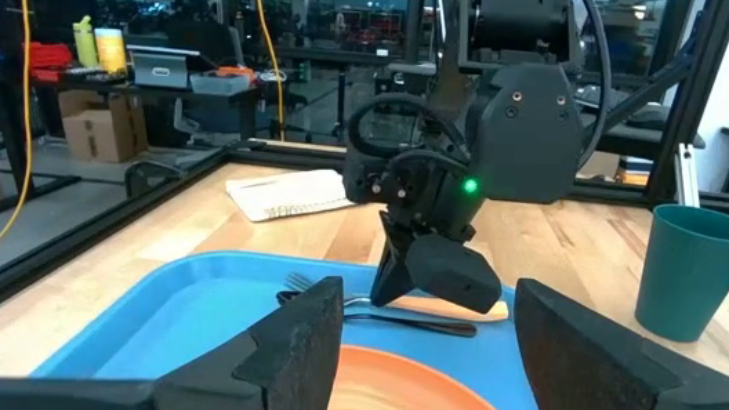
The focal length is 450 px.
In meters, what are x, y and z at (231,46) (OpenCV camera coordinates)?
(-0.767, -0.918, 2.649)

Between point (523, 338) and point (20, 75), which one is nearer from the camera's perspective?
point (523, 338)

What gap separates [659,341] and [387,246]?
272 mm

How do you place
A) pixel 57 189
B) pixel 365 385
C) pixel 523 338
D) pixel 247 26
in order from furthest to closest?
pixel 247 26, pixel 57 189, pixel 365 385, pixel 523 338

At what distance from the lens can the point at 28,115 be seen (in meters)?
2.09

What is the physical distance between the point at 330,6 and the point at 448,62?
3.62 m

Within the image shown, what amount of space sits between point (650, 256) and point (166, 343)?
1.404ft

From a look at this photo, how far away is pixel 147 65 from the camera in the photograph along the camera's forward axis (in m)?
1.89

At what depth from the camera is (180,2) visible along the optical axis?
11.514 feet

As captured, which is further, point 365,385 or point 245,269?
point 245,269

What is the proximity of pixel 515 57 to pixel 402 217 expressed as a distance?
0.470 ft

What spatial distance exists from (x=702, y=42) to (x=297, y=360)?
838mm

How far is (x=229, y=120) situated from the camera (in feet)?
8.00

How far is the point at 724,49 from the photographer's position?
2.168 feet

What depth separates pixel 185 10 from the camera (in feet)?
11.57

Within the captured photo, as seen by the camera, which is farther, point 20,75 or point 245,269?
point 20,75

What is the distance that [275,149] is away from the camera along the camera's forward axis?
0.85 meters

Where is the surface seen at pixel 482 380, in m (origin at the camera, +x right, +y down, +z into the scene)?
(0.091, 0.135, 0.335)

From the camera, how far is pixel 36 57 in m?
2.02

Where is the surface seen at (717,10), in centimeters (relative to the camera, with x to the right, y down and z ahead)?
(52.6, -29.1, 64.3)

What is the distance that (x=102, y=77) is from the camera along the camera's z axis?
1912 millimetres

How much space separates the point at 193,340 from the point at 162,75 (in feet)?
5.96

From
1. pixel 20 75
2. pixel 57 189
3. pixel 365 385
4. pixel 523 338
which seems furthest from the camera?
pixel 57 189
